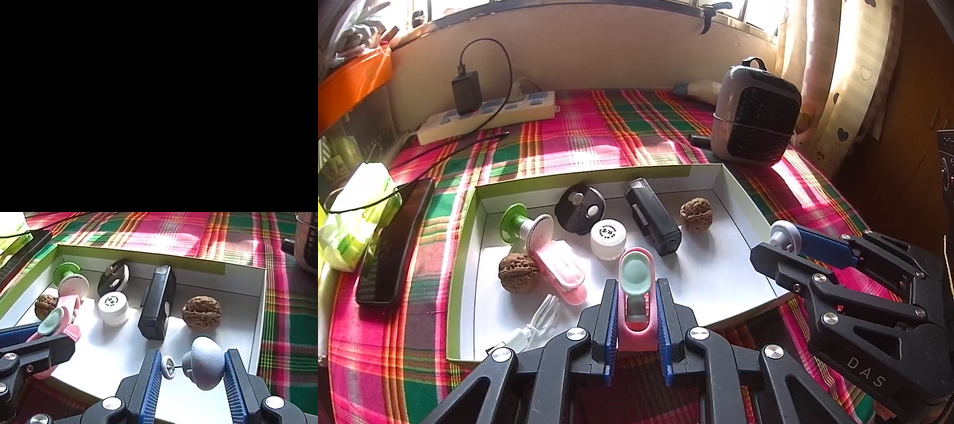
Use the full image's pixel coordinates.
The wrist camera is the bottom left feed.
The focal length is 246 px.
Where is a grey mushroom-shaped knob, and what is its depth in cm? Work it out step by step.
Position in the image: (206, 364)
Endpoints: (189, 379), (220, 347)
Size in pixels = √((220 - 189)² + (379 - 347)²) = 45 px
Real size ≈ 2.0 cm
Distance from the camera = focal length · real size / size in pixels = 246 · 2.0 / 45 = 10.9 cm
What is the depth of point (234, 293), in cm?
23.3
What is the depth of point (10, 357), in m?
0.095
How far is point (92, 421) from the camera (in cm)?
6.7
